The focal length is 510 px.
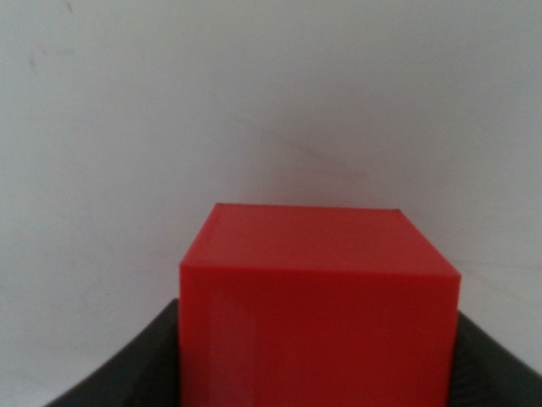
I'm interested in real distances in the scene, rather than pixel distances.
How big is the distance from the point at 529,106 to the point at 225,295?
4.17 inches

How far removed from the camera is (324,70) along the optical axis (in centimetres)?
14.7

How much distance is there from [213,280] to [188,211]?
0.062 metres

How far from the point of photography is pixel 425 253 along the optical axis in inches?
4.62

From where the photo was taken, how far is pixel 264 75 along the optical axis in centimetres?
14.8

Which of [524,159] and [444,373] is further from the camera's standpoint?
[524,159]

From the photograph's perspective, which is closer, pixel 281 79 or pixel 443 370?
pixel 443 370

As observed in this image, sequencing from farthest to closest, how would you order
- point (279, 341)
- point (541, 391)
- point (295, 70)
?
point (295, 70) → point (279, 341) → point (541, 391)

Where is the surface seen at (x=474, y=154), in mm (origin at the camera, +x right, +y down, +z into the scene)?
(61, -15, 152)

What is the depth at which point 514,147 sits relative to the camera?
15.0 centimetres

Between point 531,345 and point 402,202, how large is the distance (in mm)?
64

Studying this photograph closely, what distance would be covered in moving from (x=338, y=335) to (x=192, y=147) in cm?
7.6

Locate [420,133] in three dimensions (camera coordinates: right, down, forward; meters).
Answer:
(0.044, -0.021, 0.151)

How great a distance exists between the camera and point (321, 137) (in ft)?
0.498

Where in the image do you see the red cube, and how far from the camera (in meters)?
(315, 304), 0.102 meters

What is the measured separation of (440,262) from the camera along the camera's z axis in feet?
0.364

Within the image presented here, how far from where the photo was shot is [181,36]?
5.72 inches

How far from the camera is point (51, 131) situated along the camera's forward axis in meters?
0.158
